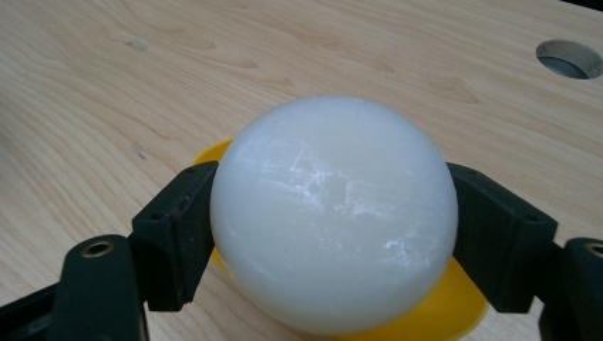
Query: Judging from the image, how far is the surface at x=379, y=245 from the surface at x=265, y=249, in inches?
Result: I'd say 1.0 in.
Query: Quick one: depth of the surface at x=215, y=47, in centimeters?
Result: Around 27.3 cm.
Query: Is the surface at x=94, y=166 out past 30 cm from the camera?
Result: no
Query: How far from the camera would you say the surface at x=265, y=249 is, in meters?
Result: The depth is 0.072 m.
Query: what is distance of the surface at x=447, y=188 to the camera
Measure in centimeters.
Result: I'd estimate 8.0 cm.
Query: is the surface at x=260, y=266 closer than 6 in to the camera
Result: yes
